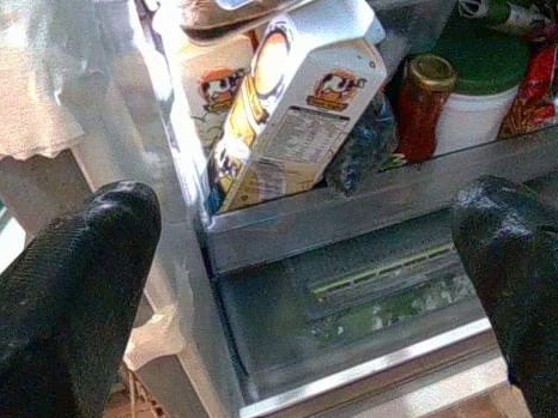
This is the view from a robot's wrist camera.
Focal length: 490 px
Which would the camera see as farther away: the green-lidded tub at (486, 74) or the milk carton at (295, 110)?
The green-lidded tub.

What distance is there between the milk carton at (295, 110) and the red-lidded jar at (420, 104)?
About 12 cm.

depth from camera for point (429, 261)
About 51 cm.

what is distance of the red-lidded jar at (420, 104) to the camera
About 39 cm.

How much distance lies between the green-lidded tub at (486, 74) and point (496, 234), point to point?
About 36 cm.

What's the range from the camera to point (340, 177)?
About 39 cm.

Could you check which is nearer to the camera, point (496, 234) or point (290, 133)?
Point (496, 234).

